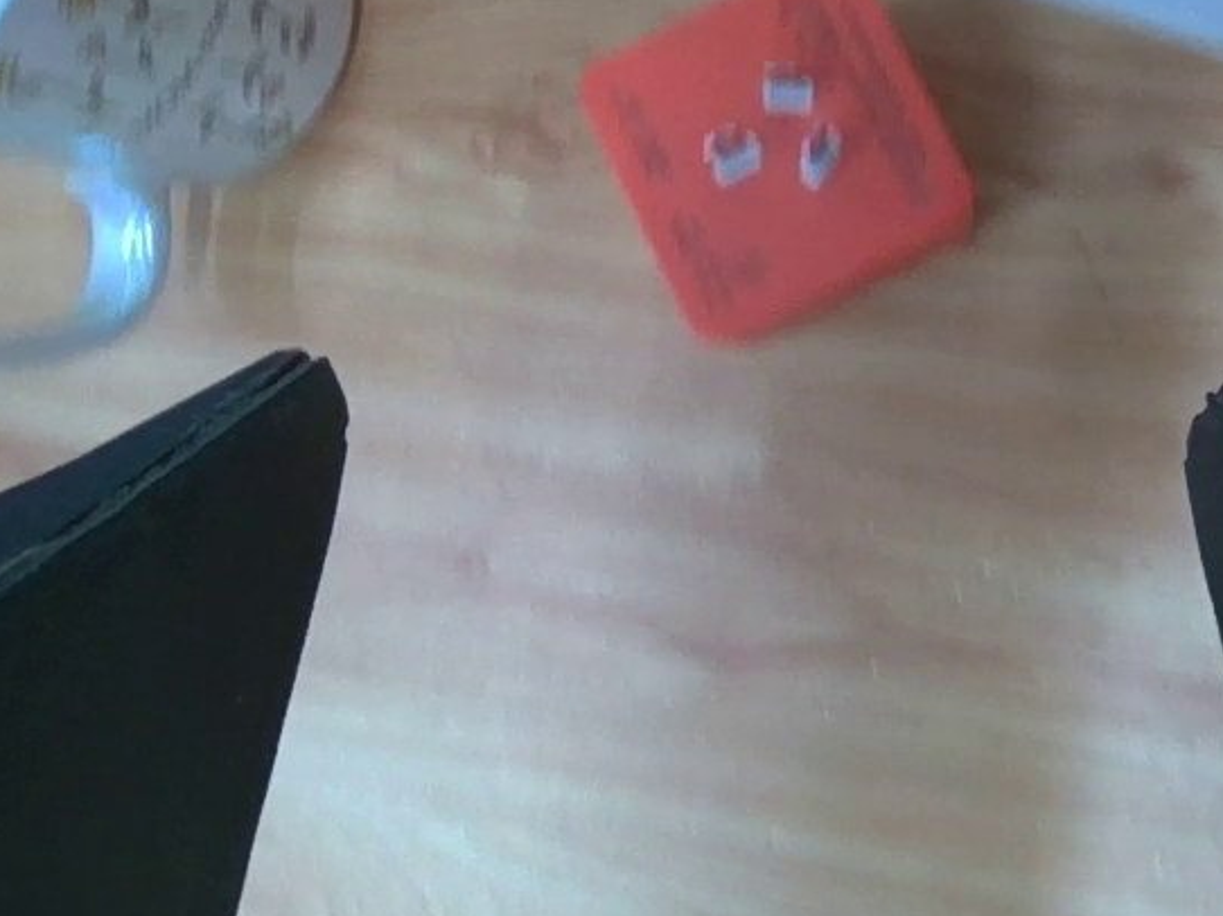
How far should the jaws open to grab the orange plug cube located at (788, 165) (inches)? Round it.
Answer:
2 inches
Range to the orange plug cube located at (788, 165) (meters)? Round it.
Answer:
0.27 meters
